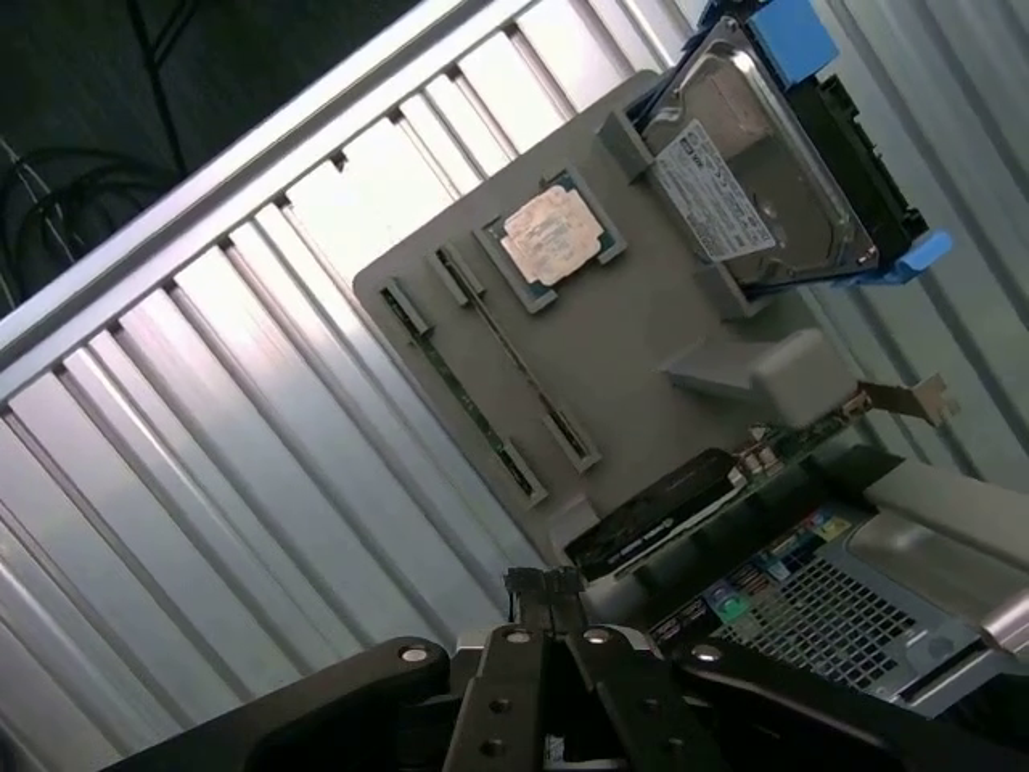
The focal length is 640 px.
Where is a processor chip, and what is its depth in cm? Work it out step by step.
Pixel: (549, 234)
Opposite edges: (515, 262), (588, 210)
Span in pixels = sqrt((588 - 515)^2 + (262 - 210)^2) = 90 px
Actual span ≈ 4.8 cm
Depth = focal length * actual span / span in pixels = 640 * 4.8 / 90 = 34.1 cm
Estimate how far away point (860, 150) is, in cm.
20.9
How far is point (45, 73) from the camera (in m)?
1.10
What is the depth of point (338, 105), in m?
0.35
